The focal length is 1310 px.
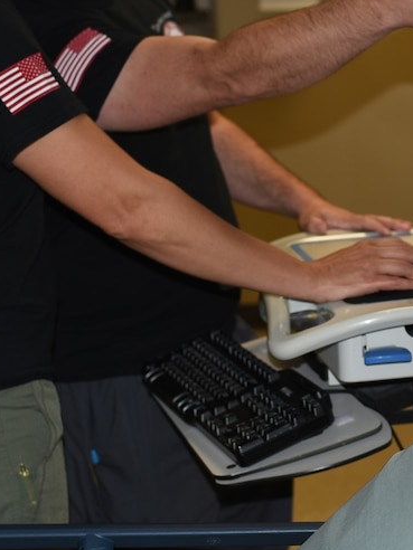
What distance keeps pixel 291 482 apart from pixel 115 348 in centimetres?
44

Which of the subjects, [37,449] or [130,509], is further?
[130,509]

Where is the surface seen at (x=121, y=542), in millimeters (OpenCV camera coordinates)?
(-94, 295, 1438)

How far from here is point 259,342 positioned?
7.10ft

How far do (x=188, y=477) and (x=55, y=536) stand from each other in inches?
34.8

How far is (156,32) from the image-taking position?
2.37 meters

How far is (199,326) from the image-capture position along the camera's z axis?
227 cm

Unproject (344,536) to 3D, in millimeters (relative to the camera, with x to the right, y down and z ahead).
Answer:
(122, 232, 1161)

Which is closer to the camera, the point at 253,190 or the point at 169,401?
the point at 169,401

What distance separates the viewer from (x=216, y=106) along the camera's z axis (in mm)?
2019

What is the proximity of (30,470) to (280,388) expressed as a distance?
382mm

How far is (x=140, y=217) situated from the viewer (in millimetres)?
1721

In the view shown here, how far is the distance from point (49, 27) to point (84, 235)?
35cm

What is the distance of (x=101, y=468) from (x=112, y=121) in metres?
0.62

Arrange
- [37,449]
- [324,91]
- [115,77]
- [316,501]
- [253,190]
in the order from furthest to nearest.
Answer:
1. [324,91]
2. [316,501]
3. [253,190]
4. [115,77]
5. [37,449]

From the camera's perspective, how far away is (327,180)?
5.00 metres

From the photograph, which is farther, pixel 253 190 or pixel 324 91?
pixel 324 91

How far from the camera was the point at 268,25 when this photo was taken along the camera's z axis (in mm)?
1898

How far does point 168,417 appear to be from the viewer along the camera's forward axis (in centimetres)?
198

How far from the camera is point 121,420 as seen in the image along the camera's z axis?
87.9 inches

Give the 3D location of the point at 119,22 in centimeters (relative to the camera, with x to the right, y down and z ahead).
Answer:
(-15, -44, 227)

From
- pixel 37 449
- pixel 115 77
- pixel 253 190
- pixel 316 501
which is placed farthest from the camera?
pixel 316 501

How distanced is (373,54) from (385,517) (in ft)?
12.9
